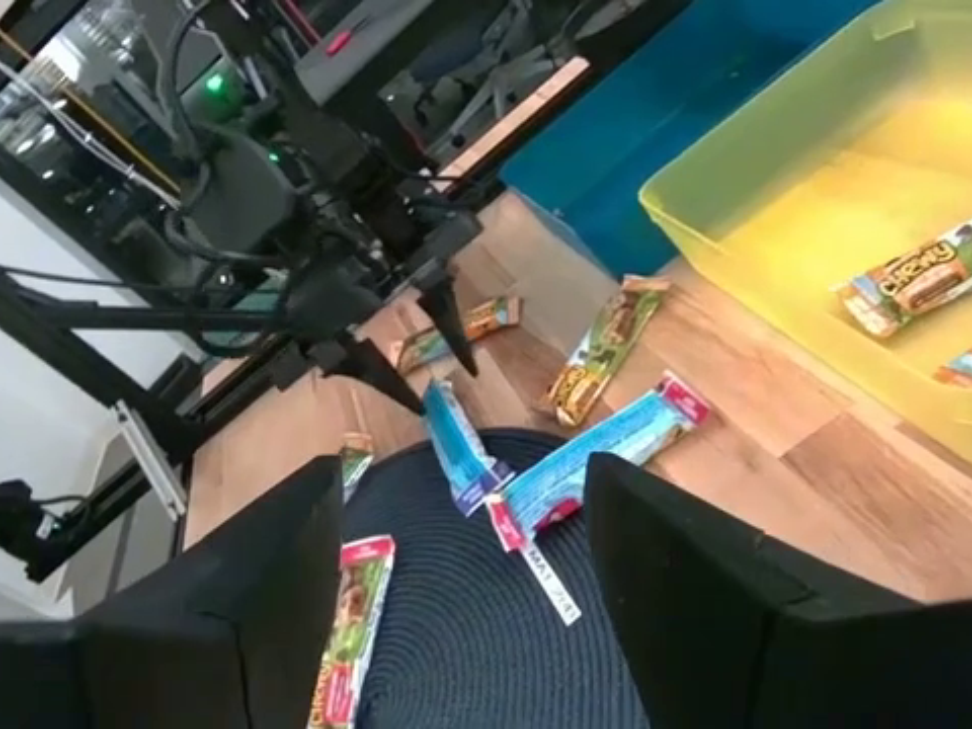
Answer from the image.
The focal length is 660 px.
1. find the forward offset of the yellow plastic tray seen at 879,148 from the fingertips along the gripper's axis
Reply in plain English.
Only counting the approach direction, the yellow plastic tray seen at 879,148 is forward of the fingertip plane by 13.1 inches.
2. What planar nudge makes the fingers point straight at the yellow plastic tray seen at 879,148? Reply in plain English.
In the plane at right angles to the fingers, the tool must move to align with the yellow plastic tray seen at 879,148 by 11.3 inches right and 1.5 inches up.
